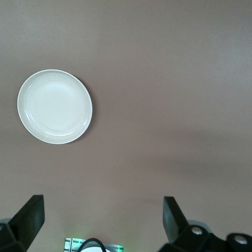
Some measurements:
The forward offset of the beige plate located at <54, 106> from the gripper's fingertips along the tool axis is 40.0 cm.
Aiming the tool tip at the beige plate located at <54, 106> without moving forward requires 16.0 cm to the left and 6.9 cm up.
